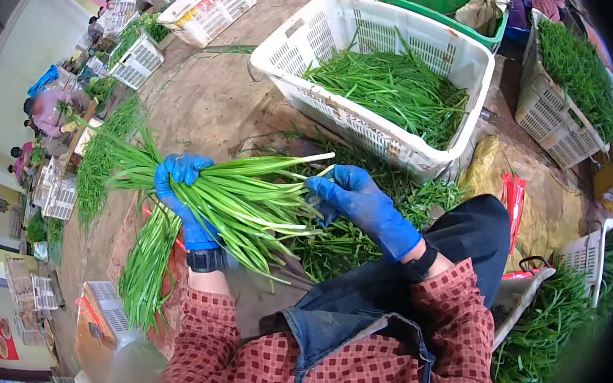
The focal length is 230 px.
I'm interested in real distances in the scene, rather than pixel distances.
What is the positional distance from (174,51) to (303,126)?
4.948ft

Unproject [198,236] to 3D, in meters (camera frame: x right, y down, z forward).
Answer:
(-0.157, 0.067, 0.311)

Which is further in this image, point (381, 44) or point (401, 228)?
point (381, 44)

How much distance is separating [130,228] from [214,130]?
63.8cm

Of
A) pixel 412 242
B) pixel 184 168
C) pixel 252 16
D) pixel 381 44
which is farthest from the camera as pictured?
pixel 252 16

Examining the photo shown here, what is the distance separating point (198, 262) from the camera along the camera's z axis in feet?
1.02

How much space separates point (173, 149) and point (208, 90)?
39.1 cm

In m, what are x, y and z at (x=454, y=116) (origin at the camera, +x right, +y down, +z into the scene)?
(0.480, -0.233, 0.606)

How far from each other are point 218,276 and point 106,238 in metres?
1.50

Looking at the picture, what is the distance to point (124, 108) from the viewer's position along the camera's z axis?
1.36 meters

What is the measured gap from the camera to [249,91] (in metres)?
1.07

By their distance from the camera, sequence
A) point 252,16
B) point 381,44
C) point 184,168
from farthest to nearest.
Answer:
1. point 252,16
2. point 381,44
3. point 184,168

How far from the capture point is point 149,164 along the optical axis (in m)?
0.29

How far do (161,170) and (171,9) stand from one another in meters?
1.83

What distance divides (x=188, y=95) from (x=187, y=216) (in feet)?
3.93

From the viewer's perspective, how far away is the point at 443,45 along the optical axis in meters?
0.56

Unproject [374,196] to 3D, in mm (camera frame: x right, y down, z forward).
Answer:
(81, 6, 267)

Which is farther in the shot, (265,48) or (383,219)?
(265,48)

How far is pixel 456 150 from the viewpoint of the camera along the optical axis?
16.44 inches

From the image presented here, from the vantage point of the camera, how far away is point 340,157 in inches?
32.44

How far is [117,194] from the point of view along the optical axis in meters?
1.14

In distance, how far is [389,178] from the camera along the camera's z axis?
70.0 centimetres

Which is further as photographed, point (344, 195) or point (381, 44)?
point (381, 44)
